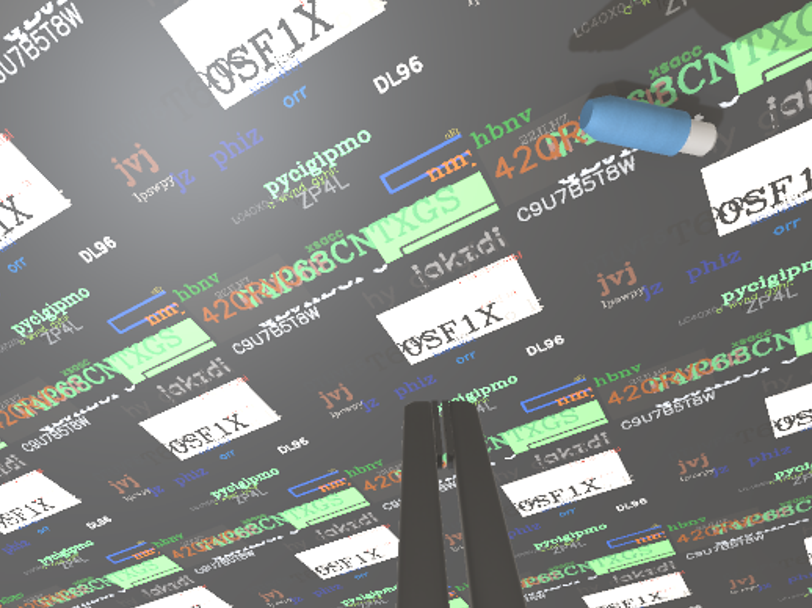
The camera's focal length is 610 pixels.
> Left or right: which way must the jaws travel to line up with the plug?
right
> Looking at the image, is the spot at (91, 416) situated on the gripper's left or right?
left
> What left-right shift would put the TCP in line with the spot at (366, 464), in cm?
2.3 cm to the left
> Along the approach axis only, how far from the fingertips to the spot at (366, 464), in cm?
~14.1 cm
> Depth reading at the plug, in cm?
~23.0 cm
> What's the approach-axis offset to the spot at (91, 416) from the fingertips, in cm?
~13.9 cm
